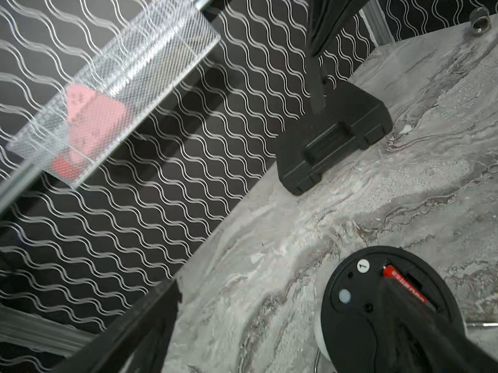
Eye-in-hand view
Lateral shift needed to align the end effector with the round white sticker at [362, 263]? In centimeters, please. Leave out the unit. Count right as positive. 8.7
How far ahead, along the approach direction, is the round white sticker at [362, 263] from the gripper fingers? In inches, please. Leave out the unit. 3.9
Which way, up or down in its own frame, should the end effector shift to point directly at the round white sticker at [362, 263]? down
